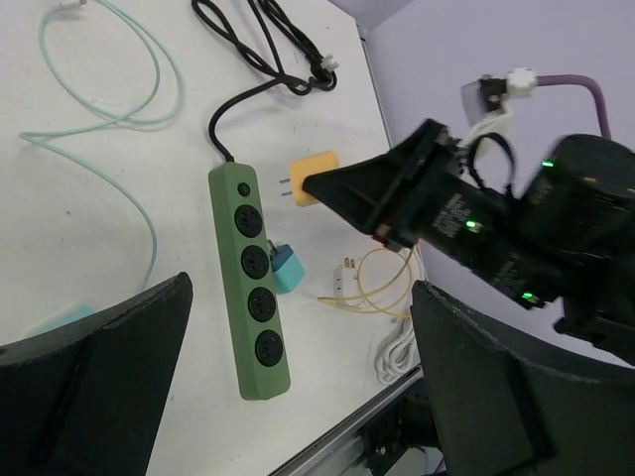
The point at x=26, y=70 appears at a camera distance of 31.1cm.
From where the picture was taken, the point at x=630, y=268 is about 23.6cm away.
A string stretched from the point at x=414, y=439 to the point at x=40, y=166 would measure 55.3cm.
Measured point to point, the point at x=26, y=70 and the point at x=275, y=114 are 29.1cm apart.
